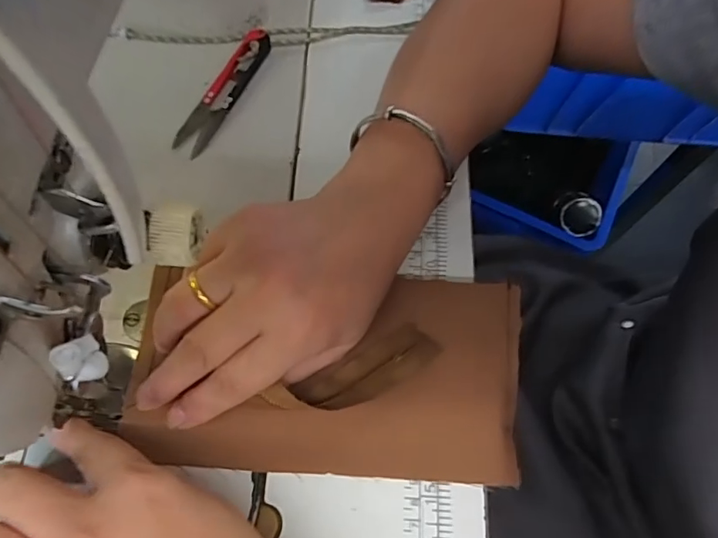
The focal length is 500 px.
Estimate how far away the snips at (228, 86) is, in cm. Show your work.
Endpoints: (262, 28), (175, 150)
True span ≈ 9.9 cm
Span in the image = √((262 - 175)² + (150 - 28)²) = 150 px
Depth = focal length × true span / span in the image = 500 × 9.9 / 150 = 33.0 cm
